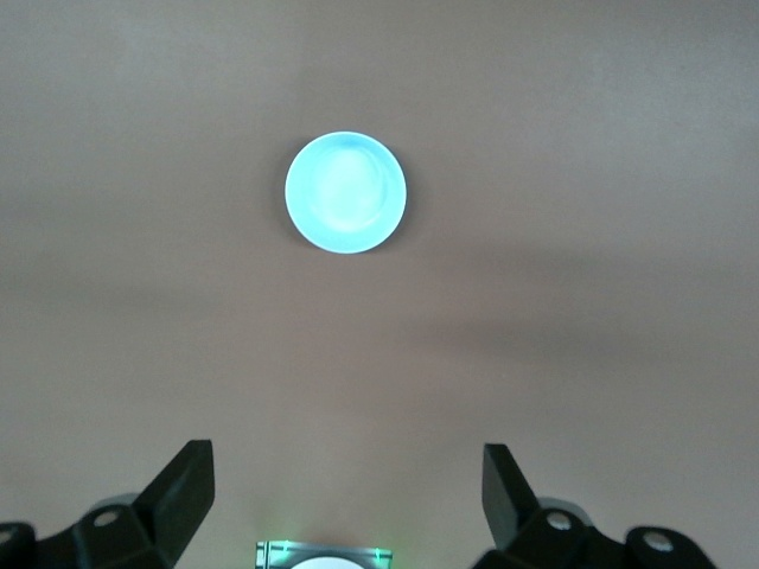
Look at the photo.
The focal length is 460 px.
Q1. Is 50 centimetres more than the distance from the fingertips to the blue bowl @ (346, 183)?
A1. Yes

